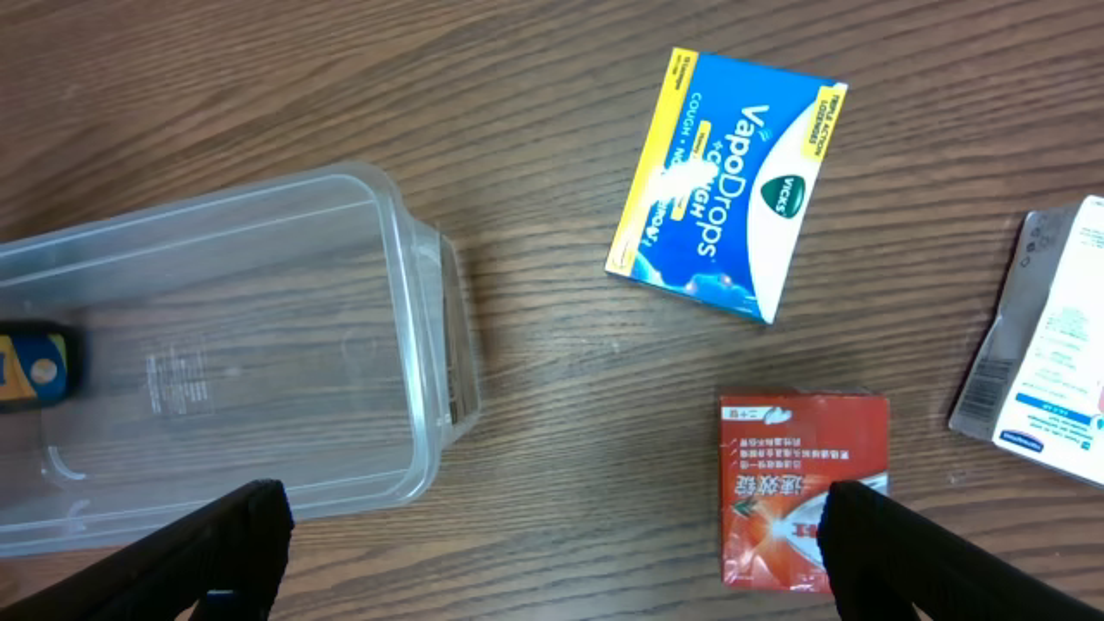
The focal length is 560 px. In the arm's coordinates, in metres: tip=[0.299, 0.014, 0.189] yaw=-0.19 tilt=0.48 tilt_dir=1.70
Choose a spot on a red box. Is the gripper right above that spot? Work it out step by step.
Red box: pixel (802, 439)
Spot straight below the gripper: (611, 385)
Offset right in the image: about 0.087 m
Offset up in the image: about -0.019 m
Image right, in the arm's axes = (cos(yaw), sin(yaw)) = (cos(-0.19), sin(-0.19)) = (0.982, -0.189)
Image up, in the arm's axes = (-sin(yaw), cos(yaw)) = (0.189, 0.982)
Move = offset right * image right + offset up * image up = 0.087 * (0.982, -0.189) + (-0.019) * (0.189, 0.982) = (0.082, -0.035) m
Target = tip + move = (0.299, 0.014) + (0.082, -0.035) = (0.381, -0.021) m
Length of the move = sqrt(0.082^2 + (-0.035)^2) = 0.089 m
Lined up (within 0.02 m)? 0.089 >= 0.02, so no
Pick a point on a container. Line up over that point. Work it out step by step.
Container: pixel (259, 299)
Spot straight below the gripper: (611, 385)
Offset right in the image: about -0.209 m
Offset up in the image: about 0.045 m
Image right, in the arm's axes = (cos(yaw), sin(yaw)) = (cos(-0.19), sin(-0.19)) = (0.982, -0.189)
Image up, in the arm's axes = (-sin(yaw), cos(yaw)) = (0.189, 0.982)
Move = offset right * image right + offset up * image up = -0.209 * (0.982, -0.189) + 0.045 * (0.189, 0.982) = (-0.197, 0.084) m
Target = tip + move = (0.299, 0.014) + (-0.197, 0.084) = (0.102, 0.098) m
Length of the move = sqrt((-0.197)^2 + 0.084^2) = 0.214 m
Lined up before the move (within 0.02 m)? 0.214 >= 0.02, so no
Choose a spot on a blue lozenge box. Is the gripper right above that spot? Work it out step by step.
Blue lozenge box: pixel (746, 118)
Spot straight below the gripper: (611, 385)
Offset right in the image: about 0.063 m
Offset up in the image: about 0.127 m
Image right, in the arm's axes = (cos(yaw), sin(yaw)) = (cos(-0.19), sin(-0.19)) = (0.982, -0.189)
Image up, in the arm's axes = (-sin(yaw), cos(yaw)) = (0.189, 0.982)
Move = offset right * image right + offset up * image up = 0.063 * (0.982, -0.189) + 0.127 * (0.189, 0.982) = (0.086, 0.113) m
Target = tip + move = (0.299, 0.014) + (0.086, 0.113) = (0.385, 0.127) m
Length of the move = sqrt(0.086^2 + 0.113^2) = 0.142 m
Lined up (within 0.02 m)? 0.142 >= 0.02, so no
